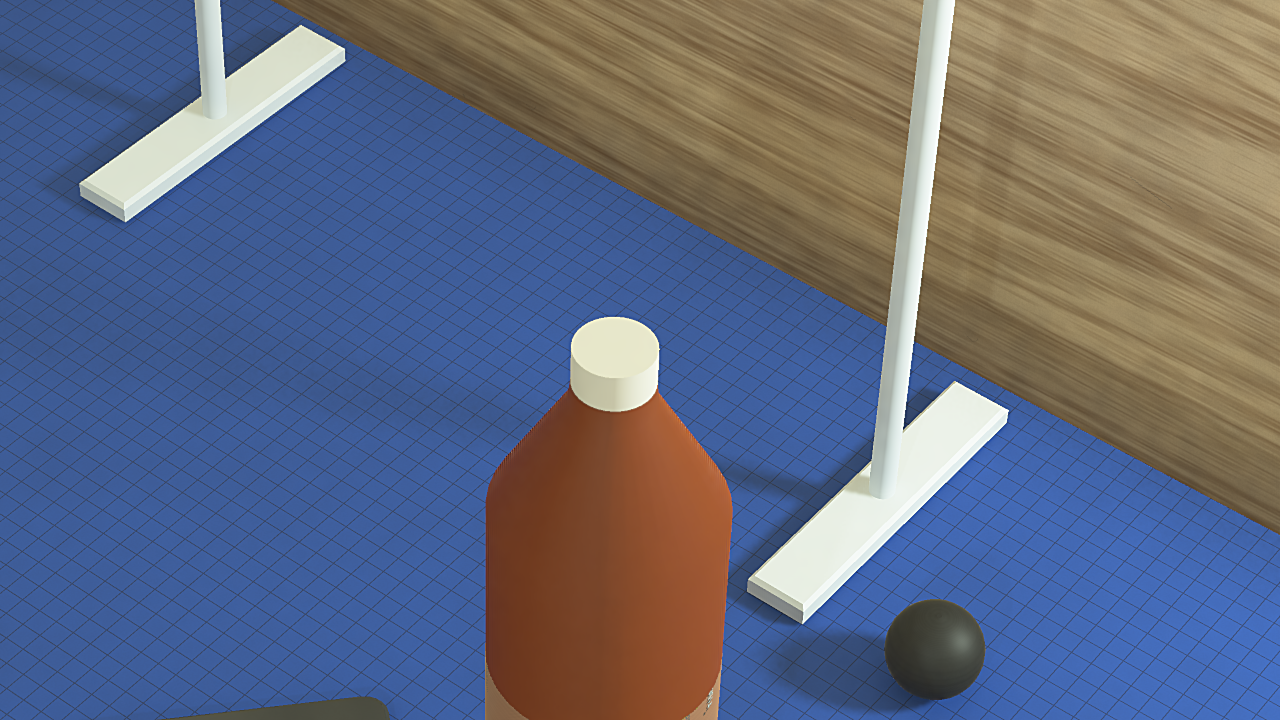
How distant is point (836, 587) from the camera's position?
1.51 meters

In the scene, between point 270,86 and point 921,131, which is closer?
point 921,131

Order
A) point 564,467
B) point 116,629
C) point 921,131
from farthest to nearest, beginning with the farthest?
point 116,629 → point 921,131 → point 564,467

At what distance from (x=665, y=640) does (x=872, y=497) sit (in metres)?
0.34

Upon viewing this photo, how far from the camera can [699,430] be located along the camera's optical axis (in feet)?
5.21

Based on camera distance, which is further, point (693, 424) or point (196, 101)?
point (196, 101)

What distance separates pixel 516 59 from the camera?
1850 mm

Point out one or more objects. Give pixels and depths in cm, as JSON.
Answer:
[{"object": "bottle", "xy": [606, 550], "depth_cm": 119.5}]

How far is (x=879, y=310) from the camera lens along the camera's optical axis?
1779mm

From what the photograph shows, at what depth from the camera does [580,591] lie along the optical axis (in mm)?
1200

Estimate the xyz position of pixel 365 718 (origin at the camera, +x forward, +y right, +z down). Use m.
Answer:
(1.448, -0.115, 0.150)

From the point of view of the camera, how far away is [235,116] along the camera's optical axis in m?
1.72

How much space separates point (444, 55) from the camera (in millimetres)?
1887

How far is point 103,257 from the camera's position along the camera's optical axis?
1.66m

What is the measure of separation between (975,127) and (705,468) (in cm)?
48.6

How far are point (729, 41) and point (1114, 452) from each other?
1.000 feet

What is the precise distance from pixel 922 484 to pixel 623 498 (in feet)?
1.26

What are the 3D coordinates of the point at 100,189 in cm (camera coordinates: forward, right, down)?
(167.4, -26.1, -8.2)
